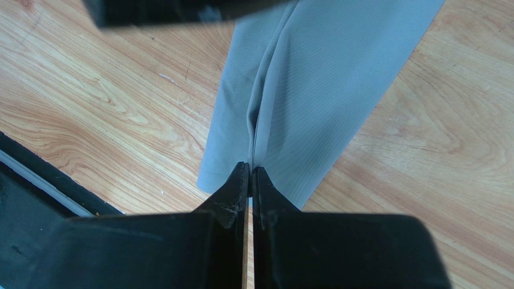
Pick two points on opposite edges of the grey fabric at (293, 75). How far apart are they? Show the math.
Real size ≈ 9.3 cm
Endpoints: (233, 35), (363, 122)
Apparent size = sqrt((363 - 233)^2 + (122 - 35)^2) = 156 px
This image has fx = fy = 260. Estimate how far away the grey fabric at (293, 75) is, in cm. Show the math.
Distance = focal length * real size / apparent size = 260 * 9.3 / 156 = 15.5 cm
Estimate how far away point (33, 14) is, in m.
0.20
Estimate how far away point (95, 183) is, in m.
0.21
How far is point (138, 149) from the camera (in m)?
0.20
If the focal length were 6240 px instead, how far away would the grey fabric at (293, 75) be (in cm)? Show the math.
Distance = focal length * real size / apparent size = 6240 * 9.3 / 156 = 372.0 cm
